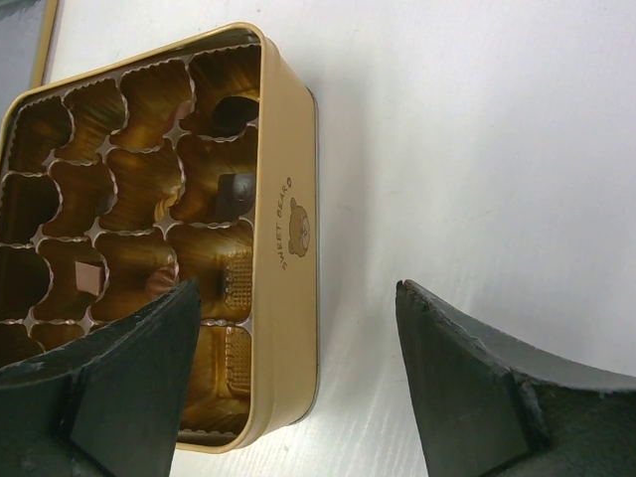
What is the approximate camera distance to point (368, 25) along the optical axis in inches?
9.46

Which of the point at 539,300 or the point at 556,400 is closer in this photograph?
the point at 556,400

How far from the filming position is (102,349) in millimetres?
83

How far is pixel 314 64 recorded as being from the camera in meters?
0.248

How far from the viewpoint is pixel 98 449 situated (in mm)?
72

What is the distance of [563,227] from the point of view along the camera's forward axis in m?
0.187

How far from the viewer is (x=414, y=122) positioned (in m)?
0.220

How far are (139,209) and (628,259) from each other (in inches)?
9.09

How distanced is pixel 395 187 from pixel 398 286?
8.0 centimetres

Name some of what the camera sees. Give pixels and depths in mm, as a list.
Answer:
- gold tin (287, 199): 203 mm

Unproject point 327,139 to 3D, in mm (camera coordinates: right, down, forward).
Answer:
(5, -54, 236)

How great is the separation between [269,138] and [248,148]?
0.077ft

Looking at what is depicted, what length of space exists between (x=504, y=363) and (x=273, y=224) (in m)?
0.127

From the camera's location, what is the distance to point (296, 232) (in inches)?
8.26

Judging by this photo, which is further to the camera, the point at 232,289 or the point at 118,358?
the point at 232,289

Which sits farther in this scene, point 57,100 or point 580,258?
point 57,100

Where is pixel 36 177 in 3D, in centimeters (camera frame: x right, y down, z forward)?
(-17.2, -3.7, 25.4)

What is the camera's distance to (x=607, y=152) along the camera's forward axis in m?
0.186
